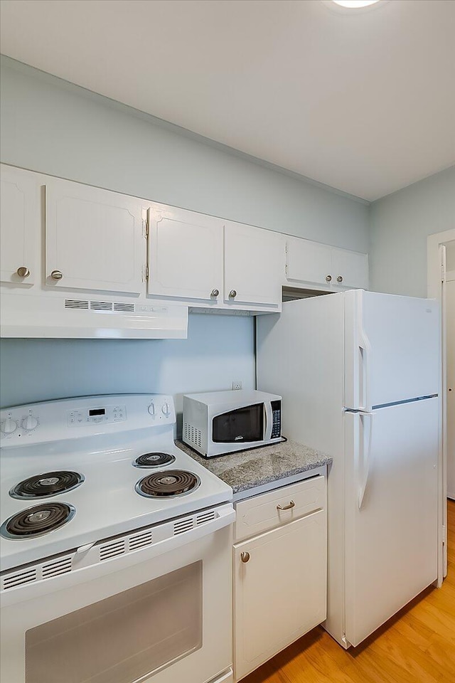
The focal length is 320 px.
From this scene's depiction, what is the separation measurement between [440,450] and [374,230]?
1619 mm

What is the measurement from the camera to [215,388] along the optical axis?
2.04 meters

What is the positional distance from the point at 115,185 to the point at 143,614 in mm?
1748

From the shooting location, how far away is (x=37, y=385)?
1.49 meters

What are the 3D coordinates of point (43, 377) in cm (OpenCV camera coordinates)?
(-86, 17, 150)

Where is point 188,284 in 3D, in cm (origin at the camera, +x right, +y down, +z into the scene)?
(-20, -28, 161)

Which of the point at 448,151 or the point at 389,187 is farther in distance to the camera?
the point at 389,187

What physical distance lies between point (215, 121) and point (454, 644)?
2.85m

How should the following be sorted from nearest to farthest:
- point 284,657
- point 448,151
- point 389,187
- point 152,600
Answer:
point 152,600, point 284,657, point 448,151, point 389,187

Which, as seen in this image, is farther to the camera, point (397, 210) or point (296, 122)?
point (397, 210)

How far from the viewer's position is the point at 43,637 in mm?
955

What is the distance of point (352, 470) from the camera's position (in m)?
1.50

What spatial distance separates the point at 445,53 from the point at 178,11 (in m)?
1.01

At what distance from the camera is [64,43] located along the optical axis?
3.97 ft

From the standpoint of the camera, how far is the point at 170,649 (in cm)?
116

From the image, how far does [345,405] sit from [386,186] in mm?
1660

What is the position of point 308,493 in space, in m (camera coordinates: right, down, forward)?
(0.39, 0.72, 1.54)

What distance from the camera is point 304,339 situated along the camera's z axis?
1.77 meters

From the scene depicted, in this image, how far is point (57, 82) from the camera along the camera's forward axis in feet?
4.52

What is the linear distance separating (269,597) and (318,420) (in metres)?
0.82

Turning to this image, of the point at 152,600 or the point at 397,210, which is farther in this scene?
the point at 397,210

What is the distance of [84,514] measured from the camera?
1.06 m

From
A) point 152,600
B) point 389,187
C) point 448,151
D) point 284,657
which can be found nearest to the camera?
point 152,600
